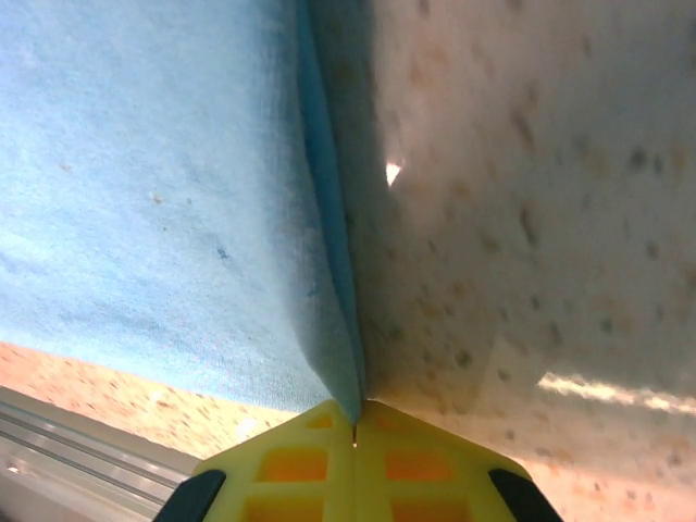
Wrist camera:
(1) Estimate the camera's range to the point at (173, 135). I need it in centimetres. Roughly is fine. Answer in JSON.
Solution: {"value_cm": 7}
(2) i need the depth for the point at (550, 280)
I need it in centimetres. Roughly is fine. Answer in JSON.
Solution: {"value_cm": 6}
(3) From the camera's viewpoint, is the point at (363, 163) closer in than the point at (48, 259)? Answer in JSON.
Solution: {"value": true}
